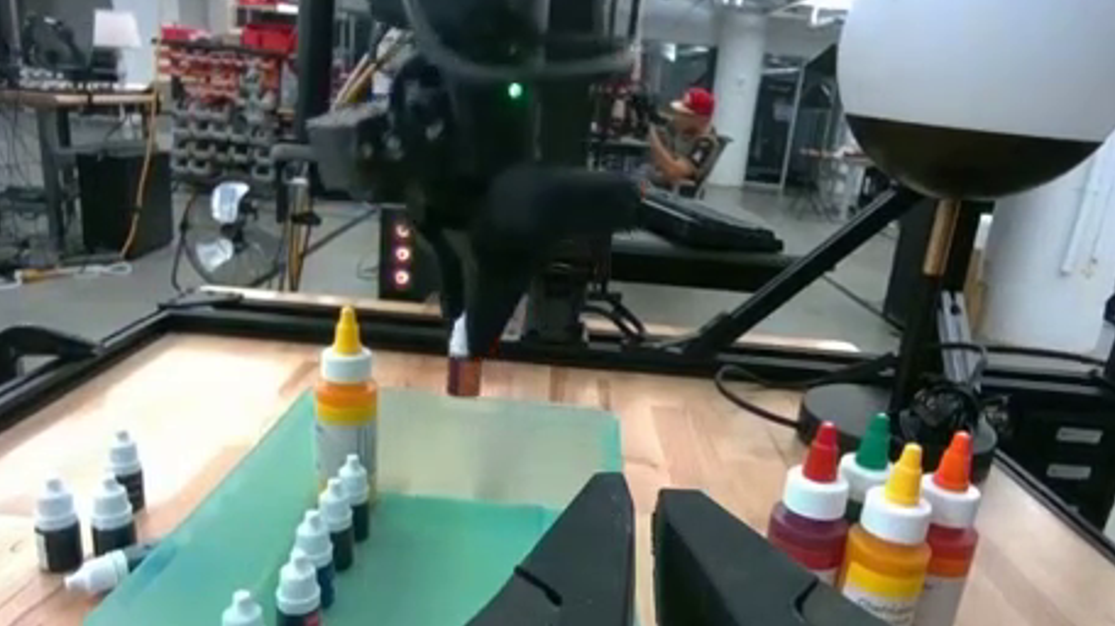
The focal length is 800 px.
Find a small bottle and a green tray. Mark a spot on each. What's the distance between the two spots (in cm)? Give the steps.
Small bottle: at (59, 536), depth ≈ 43.8 cm
Green tray: at (487, 463), depth ≈ 58.9 cm
Difference across the image ≈ 22.3 cm
Depth difference = 58.9 - 43.8 = 15.1 cm
Straight-line distance = √(difference across the image² + depth difference²) = √(22.3² + 15.1²) = 26.9 cm
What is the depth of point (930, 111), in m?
0.644
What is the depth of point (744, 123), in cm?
443.9
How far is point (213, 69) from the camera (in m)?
3.991
